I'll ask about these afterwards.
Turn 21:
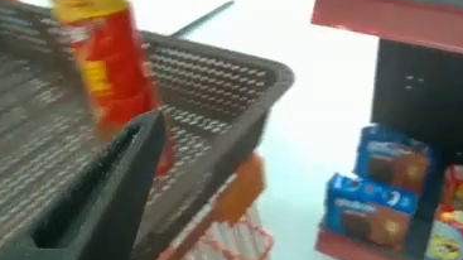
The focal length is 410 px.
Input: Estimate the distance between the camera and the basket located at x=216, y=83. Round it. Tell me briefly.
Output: The basket located at x=216, y=83 sits about 46 cm away.
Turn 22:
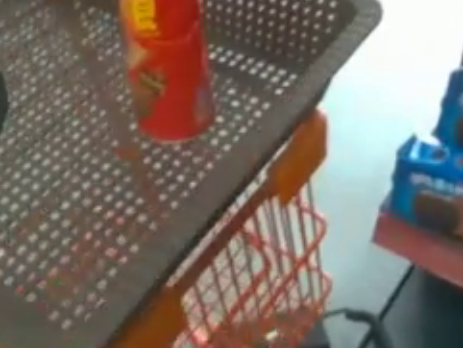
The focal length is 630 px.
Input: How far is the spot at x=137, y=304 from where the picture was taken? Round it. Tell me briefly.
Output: That's 34 cm.
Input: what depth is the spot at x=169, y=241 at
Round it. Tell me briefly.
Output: It's 37 cm away.
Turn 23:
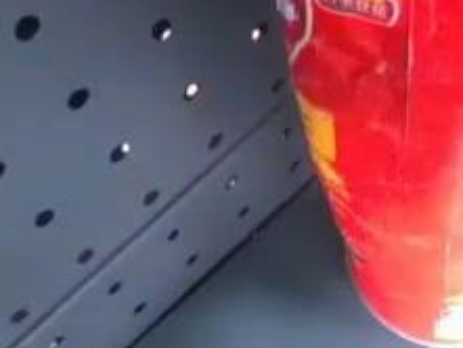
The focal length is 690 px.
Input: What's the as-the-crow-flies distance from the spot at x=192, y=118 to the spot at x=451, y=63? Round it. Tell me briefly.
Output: About 10 cm apart.
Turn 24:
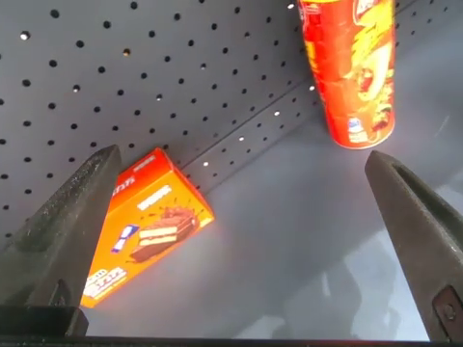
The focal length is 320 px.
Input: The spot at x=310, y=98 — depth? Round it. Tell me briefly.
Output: Close to 38 cm.
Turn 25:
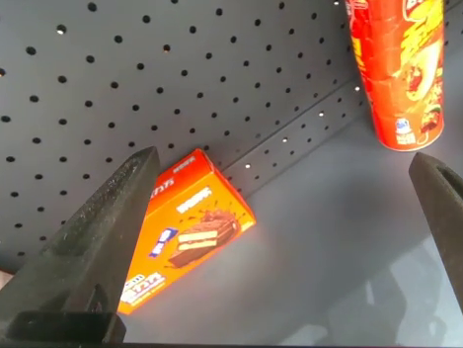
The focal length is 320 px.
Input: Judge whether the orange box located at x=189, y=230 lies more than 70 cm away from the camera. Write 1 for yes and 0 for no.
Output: 0
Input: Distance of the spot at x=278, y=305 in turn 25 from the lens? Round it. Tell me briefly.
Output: It's roughly 28 cm from the lens.
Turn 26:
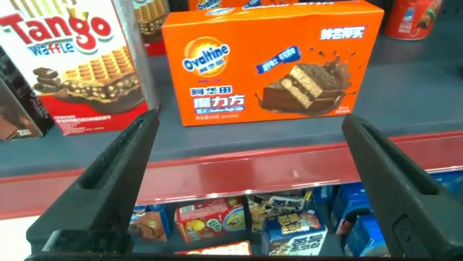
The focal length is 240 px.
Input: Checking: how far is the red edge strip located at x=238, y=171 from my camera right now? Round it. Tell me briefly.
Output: Approximately 21 cm.
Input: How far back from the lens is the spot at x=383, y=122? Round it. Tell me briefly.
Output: Maybe 24 cm.
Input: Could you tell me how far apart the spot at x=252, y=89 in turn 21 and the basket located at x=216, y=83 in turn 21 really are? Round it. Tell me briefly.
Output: ~4 cm
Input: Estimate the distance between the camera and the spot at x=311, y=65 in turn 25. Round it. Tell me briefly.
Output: Looks like 31 cm.
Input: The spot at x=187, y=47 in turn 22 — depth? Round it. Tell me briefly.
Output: The spot at x=187, y=47 in turn 22 sits about 43 cm away.
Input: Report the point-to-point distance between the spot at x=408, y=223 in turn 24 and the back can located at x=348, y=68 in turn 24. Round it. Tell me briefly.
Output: Around 20 cm.
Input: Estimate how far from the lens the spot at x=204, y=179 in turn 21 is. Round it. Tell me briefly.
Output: It's roughly 36 cm from the lens.
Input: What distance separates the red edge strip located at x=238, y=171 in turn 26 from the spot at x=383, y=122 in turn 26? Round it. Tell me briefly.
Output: It comes to 15 cm.
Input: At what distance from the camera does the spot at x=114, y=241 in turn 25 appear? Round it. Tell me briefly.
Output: 9 cm, roughly.
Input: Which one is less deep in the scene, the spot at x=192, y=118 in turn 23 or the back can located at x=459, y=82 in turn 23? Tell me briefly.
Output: Should be the back can located at x=459, y=82 in turn 23.
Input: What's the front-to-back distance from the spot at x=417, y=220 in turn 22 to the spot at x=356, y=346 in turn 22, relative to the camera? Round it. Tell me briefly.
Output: Roughly 40 cm farther from the camera.
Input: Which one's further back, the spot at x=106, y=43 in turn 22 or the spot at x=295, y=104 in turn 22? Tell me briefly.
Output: My answer is the spot at x=106, y=43 in turn 22.
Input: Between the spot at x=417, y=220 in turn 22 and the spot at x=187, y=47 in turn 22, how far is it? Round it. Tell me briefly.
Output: The distance is about 43 cm.
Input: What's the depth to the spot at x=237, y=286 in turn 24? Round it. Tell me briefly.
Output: It's 30 cm away.
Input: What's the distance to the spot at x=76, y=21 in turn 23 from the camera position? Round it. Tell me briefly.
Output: Somewhere near 14 cm.
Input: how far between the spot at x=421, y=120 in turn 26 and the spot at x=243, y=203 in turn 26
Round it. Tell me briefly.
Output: Around 39 cm, point to point.
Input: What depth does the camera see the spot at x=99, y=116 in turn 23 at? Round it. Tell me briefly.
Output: Its depth is about 16 cm.
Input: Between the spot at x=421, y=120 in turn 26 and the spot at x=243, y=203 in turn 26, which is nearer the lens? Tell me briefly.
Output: The spot at x=421, y=120 in turn 26 is closer.
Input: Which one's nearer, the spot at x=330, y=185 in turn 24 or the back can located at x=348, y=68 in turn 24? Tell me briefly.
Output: Looks like the back can located at x=348, y=68 in turn 24.
